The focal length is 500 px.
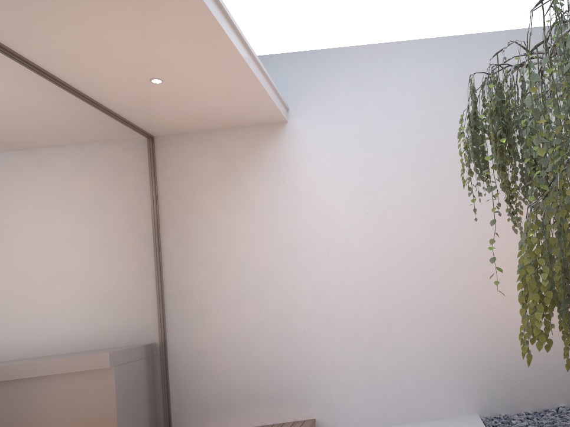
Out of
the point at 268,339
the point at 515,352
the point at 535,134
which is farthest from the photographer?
the point at 268,339

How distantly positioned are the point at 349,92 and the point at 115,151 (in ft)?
5.96

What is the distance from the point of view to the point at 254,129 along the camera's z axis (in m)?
4.45

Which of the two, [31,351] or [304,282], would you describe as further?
[304,282]

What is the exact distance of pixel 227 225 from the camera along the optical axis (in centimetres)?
437

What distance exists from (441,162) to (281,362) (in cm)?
209

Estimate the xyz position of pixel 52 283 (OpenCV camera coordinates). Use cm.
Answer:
(-125, 40, 320)

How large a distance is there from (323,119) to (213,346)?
2063 millimetres

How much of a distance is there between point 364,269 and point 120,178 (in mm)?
1915

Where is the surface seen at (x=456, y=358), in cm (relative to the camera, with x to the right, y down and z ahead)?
(137, 117, 376)

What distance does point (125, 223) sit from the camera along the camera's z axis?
4.02m

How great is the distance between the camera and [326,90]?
4.36 metres

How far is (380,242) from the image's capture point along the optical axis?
4.05 m

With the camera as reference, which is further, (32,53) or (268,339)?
(268,339)

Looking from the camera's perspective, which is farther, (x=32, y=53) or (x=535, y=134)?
(x=32, y=53)

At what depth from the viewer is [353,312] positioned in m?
4.02

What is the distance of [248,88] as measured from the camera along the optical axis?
3.71 metres

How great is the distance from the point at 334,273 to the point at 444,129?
4.96 feet

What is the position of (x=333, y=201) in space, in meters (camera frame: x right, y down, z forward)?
(0.39, -0.11, 4.20)

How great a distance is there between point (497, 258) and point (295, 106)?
7.04ft

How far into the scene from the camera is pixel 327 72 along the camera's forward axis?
4378 millimetres

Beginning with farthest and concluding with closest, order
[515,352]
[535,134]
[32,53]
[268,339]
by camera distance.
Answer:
[268,339] > [515,352] > [32,53] > [535,134]

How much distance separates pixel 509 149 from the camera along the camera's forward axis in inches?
72.4
